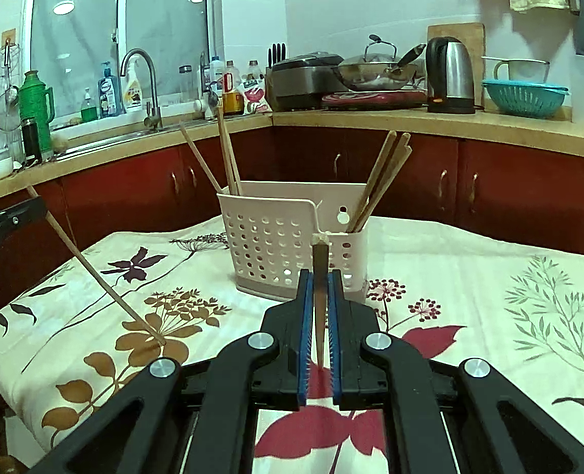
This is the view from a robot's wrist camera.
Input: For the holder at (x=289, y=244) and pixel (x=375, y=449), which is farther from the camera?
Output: holder at (x=289, y=244)
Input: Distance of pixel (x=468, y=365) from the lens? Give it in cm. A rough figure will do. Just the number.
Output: 6
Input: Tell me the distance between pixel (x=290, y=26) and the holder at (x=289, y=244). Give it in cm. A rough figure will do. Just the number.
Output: 176
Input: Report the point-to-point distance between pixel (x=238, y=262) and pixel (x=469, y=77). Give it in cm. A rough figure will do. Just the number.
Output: 80
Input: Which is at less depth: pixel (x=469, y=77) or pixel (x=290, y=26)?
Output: pixel (x=469, y=77)
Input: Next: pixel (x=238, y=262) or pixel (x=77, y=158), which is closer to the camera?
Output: pixel (x=238, y=262)
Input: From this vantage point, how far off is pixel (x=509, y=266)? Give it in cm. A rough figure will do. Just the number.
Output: 40
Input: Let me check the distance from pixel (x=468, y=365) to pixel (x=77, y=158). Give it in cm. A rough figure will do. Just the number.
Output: 96
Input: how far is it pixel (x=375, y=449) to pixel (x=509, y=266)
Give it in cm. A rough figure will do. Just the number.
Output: 35
